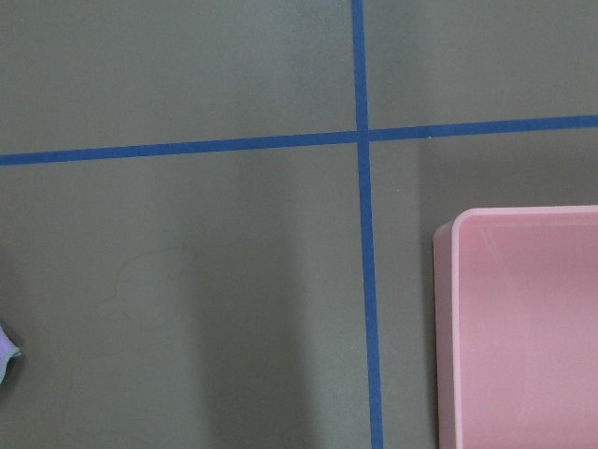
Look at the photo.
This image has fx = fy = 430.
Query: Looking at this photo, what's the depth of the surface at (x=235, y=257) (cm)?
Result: 38.4cm, roughly.
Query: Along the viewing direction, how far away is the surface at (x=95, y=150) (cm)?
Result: Around 39.8cm.
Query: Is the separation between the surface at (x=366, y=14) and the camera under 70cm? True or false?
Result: true
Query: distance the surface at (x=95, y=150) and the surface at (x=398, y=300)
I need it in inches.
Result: Roughly 12.0in in a straight line.
